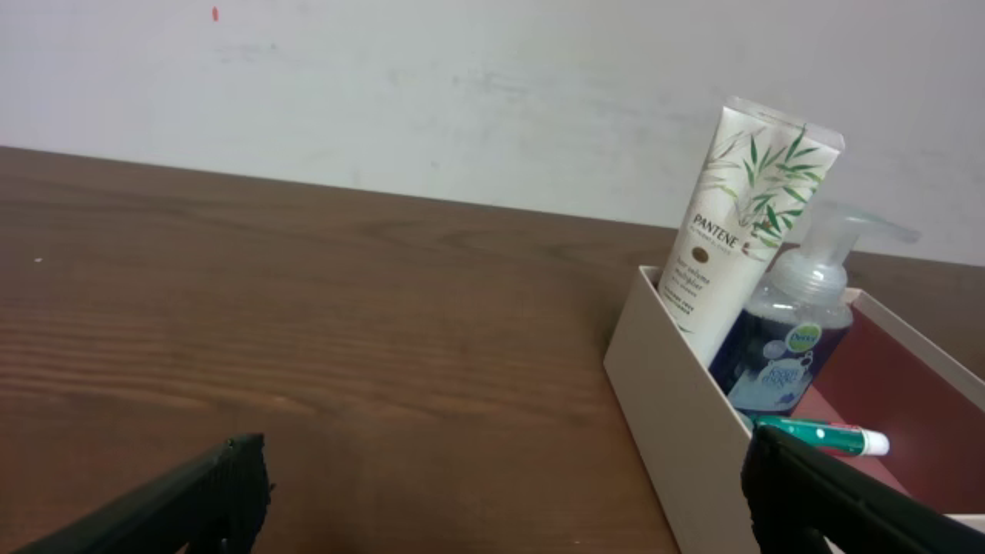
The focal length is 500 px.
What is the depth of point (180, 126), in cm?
53.7
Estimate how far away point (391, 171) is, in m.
0.589
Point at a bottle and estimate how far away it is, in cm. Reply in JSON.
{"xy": [791, 325], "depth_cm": 31.7}
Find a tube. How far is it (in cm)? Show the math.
Location: (774, 153)
Endpoints: (670, 310), (789, 117)
Size in pixels = √((789 - 670)² + (310 - 117)²) = 227 px
Actual size ≈ 12.7 cm
Depth = focal length · actual size / size in pixels = 500 · 12.7 / 227 = 28.0 cm
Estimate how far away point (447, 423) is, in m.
0.319
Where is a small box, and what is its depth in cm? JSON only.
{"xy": [894, 387], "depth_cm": 34.8}
